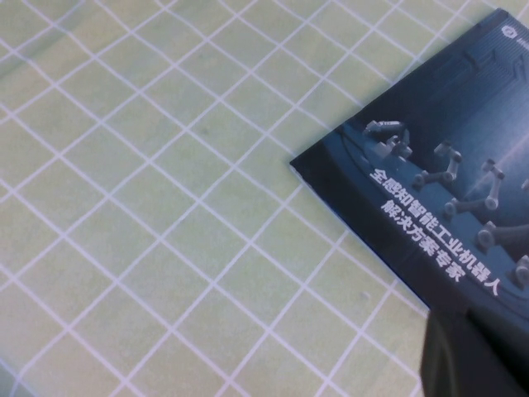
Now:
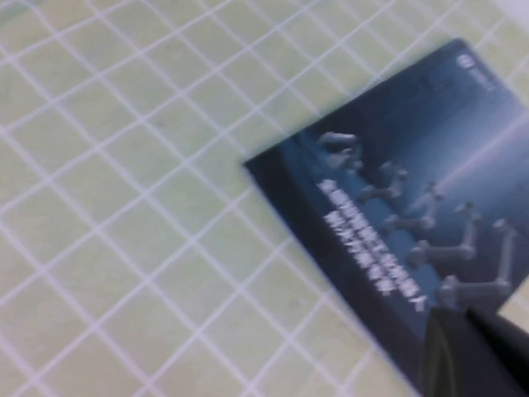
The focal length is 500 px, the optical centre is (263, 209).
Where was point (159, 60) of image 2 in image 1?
[196, 70]
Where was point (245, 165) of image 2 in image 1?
[291, 163]
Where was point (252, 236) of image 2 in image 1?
[309, 232]
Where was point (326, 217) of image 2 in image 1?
[382, 208]
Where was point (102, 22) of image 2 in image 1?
[138, 40]
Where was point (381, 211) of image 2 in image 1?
[439, 196]
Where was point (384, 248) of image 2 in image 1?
[447, 234]
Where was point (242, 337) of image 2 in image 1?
[312, 335]
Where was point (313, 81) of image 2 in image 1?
[351, 71]
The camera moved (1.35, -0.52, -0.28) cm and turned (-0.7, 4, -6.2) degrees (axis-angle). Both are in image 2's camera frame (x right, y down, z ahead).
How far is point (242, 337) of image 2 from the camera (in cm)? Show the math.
In image 1: (312, 335)
Lens distortion: small
With the camera's turn undone = (312, 335) rotated by (0.7, -4, 6.2) degrees = (263, 331)
Disparity in x = 263 - 242 = 21 px
Pixels from centre = 263 - 263 = 0 px
Depth = (focal length · move right - pixels from centre · move ahead) / disparity = (500 · 1.35 - 0 · (-0.28)) / 21 = (675 - 0) / 21 = 675 / 21 = 32.1 cm
